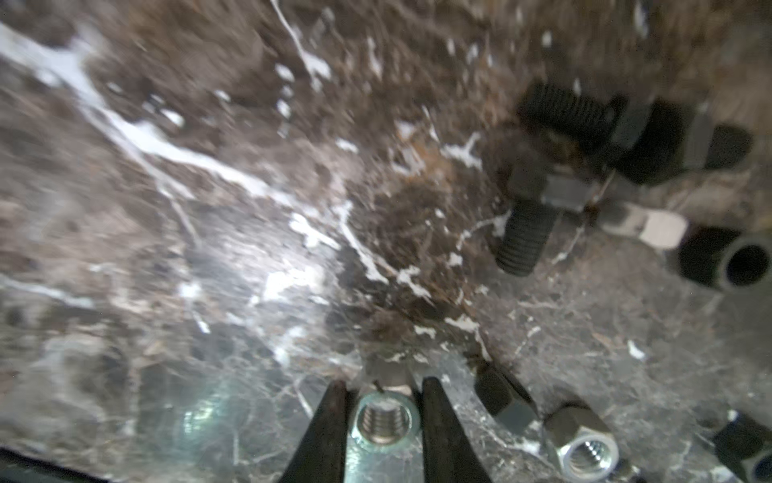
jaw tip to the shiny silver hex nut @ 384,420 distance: 0.007 m
